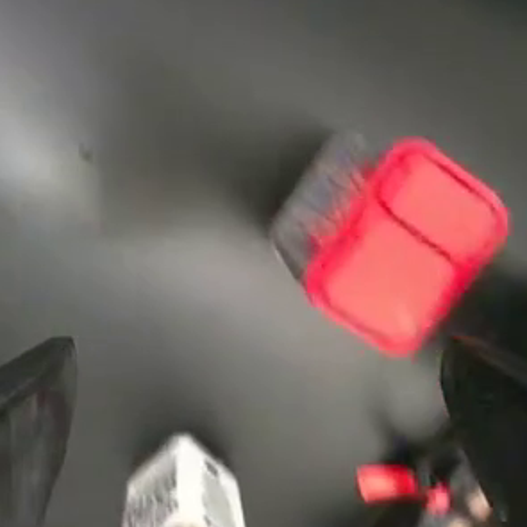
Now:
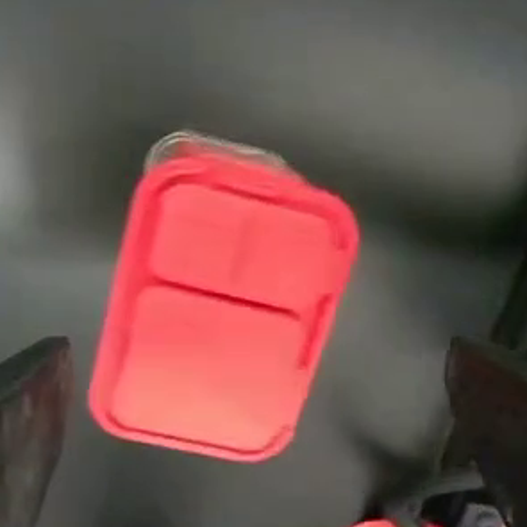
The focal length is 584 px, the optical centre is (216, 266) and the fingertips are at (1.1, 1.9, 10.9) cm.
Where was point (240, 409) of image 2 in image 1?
[407, 311]
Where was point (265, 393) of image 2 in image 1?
[422, 305]
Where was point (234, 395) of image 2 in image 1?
[402, 298]
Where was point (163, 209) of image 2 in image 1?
[410, 171]
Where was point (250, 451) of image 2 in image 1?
[393, 342]
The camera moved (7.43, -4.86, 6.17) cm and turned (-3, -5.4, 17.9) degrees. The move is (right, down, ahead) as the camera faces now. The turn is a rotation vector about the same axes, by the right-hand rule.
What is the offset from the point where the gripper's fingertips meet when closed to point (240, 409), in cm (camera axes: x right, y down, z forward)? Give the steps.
Same point in image 1: (407, 311)
Lens distortion: small
With the camera's turn undone = (407, 311) rotated by (3, 5.4, -17.9) degrees = (469, 210)
Disparity in x = 469 - 240 = 229 px
Pixels from centre = 469 - 216 = 253 px
Depth = (focal length × move right - pixels from centre × move ahead) / disparity = (584 × 7.43 - 253 × 6.17) / 229 = (4339.12 - 1561.01) / 229 = 2778.11 / 229 = 12.1 cm
Right of the camera = (x - centre x) × depth / focal length = (240 - 216) × 12.1 / 584 = 0.5 cm
Down from the camera = (y - centre y) × depth / focal length = (409 - 266) × 12.1 / 584 = 3.0 cm
Offset = (right, down, depth) - fingertips = (0.5, 3.0, 12.1) - (1.1, 1.9, 10.9) = (-0.6, 1.1, 1.2) cm
Is that point where the fingertips would close? maybe
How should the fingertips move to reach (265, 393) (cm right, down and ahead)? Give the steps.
Same point in image 1: (422, 305)
Lens distortion: small
With the camera's turn undone = (422, 305) rotated by (3, 5.4, -17.9) degrees = (483, 199)
Disparity in x = 483 - 265 = 218 px
Pixels from centre = 483 - 216 = 267 px
Depth = (focal length × move right - pixels from centre × move ahead) / disparity = (584 × 7.43 - 267 × 6.17) / 218 = (4339.12 - 1647.39) / 218 = 2691.73 / 218 = 12.3 cm
Right of the camera = (x - centre x) × depth / focal length = (265 - 216) × 12.3 / 584 = 1.0 cm
Down from the camera = (y - centre y) × depth / focal length = (393 - 266) × 12.3 / 584 = 2.7 cm
Offset = (right, down, depth) - fingertips = (1.0, 2.7, 12.3) - (1.1, 1.9, 10.9) = (-0.1, 0.8, 1.4) cm
Is that point where the fingertips would close? maybe
